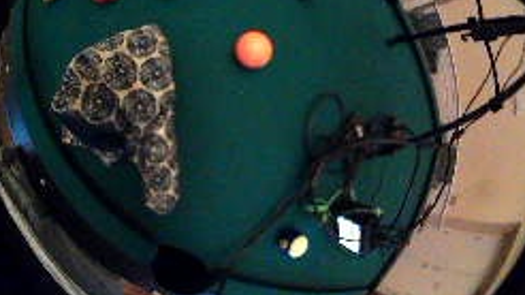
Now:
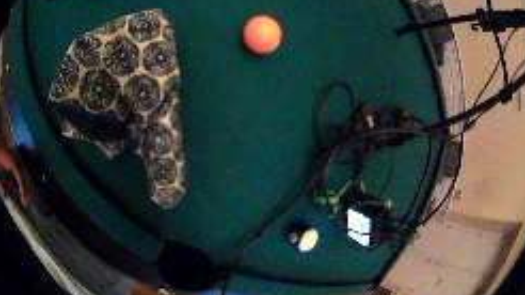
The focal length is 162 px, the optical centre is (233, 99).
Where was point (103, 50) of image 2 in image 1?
[103, 65]
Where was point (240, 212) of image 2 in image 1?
[231, 219]
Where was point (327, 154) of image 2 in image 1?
[316, 164]
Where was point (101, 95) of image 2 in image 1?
[101, 107]
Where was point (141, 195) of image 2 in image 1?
[137, 201]
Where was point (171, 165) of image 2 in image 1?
[166, 174]
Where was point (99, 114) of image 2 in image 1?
[99, 124]
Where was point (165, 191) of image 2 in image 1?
[160, 197]
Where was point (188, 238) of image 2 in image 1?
[182, 243]
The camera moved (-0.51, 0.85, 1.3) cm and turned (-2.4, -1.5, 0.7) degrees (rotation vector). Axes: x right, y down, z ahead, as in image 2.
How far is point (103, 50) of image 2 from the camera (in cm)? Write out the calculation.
Same point in image 1: (103, 65)
Lens distortion: too large to triangulate
Depth ~ 12.0 cm
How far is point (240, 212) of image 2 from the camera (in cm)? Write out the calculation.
Same point in image 1: (231, 219)
Lens distortion: too large to triangulate
Depth ~ 23.9 cm
